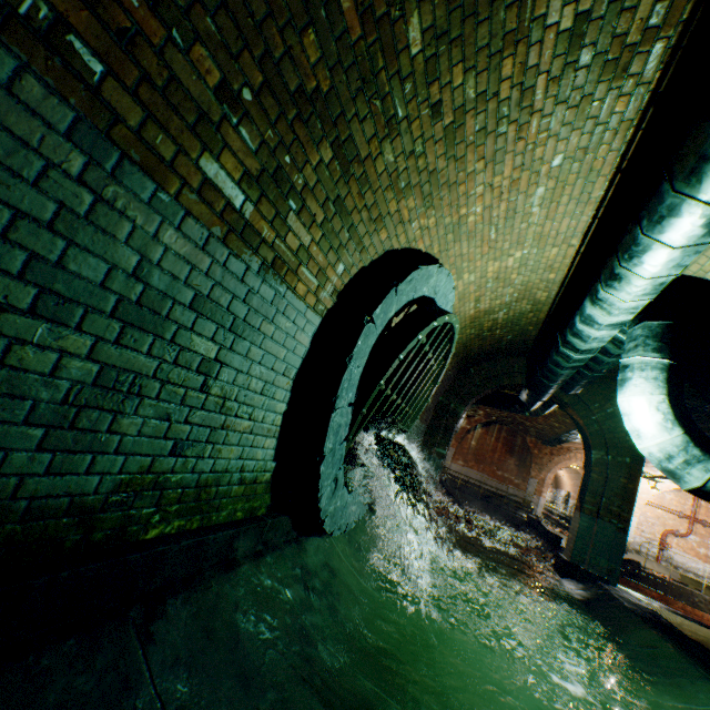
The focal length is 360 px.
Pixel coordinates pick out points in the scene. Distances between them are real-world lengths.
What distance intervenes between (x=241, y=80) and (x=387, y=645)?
387 cm

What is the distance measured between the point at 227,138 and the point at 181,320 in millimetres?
865

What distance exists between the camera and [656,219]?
2727 millimetres

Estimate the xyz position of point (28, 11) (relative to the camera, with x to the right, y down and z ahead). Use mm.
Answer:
(-895, -940, 972)

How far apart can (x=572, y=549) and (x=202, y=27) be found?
10.3 m

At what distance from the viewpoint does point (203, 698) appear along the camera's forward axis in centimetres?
166

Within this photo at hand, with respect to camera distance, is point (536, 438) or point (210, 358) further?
point (536, 438)

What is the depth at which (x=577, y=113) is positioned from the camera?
2.95 meters

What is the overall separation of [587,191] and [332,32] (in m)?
3.23

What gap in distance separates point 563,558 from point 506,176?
839 cm

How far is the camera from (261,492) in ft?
9.34

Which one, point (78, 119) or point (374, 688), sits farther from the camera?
point (374, 688)

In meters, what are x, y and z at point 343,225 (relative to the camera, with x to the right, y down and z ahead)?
(-0.09, -0.97, 2.67)

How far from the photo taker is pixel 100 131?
3.94 feet

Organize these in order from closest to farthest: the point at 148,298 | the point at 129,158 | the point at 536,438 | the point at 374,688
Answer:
the point at 129,158
the point at 148,298
the point at 374,688
the point at 536,438

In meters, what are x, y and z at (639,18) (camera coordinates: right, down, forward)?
(1.86, -2.20, 2.32)

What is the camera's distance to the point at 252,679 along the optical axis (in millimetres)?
1916

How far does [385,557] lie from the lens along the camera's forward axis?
4.68 m

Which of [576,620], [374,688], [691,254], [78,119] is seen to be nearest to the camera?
[78,119]

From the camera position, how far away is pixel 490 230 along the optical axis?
423 cm

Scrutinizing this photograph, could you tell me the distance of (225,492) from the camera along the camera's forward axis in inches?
95.5

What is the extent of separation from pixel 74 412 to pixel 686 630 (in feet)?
81.8

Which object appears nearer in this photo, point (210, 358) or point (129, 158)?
point (129, 158)
